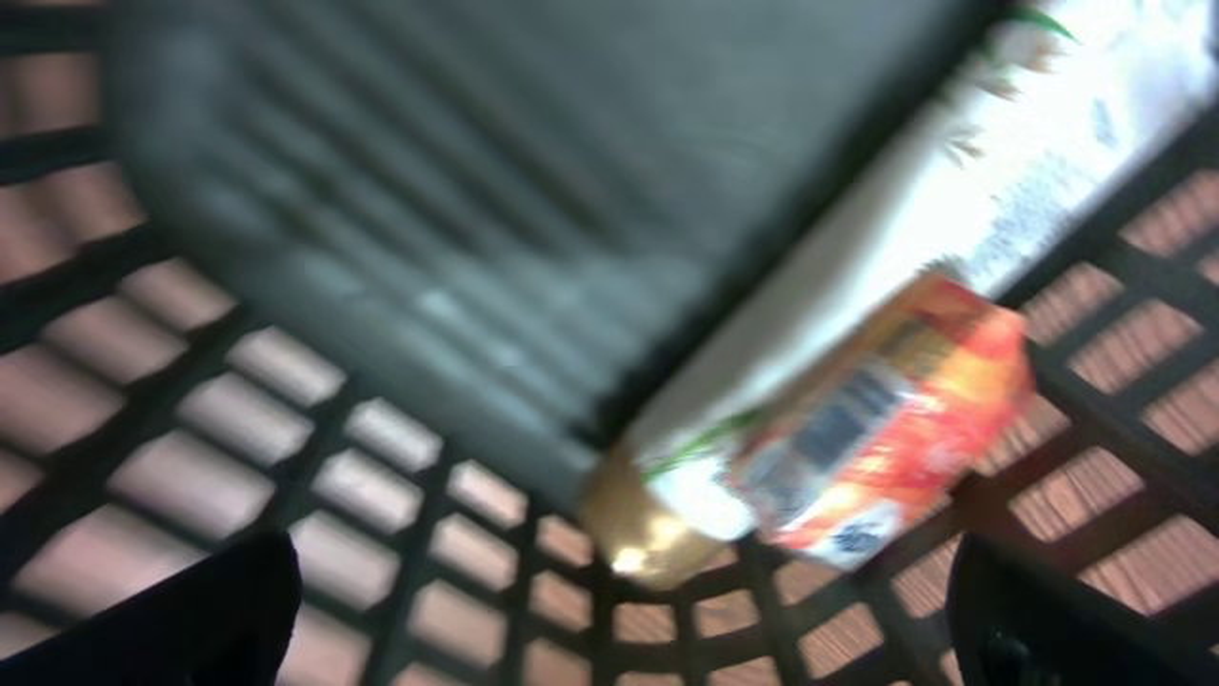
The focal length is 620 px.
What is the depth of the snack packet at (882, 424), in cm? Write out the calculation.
Real span ≈ 7.5 cm
Edge pixels: (769, 538), (999, 308)
Span in pixels = √((999 − 769)² + (538 − 308)²) = 325 px
Distance from the camera = focal length × real span / span in pixels = 620 × 7.5 / 325 = 14.3 cm
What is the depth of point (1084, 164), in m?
0.156
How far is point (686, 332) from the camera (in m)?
0.201
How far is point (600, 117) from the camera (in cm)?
16.9
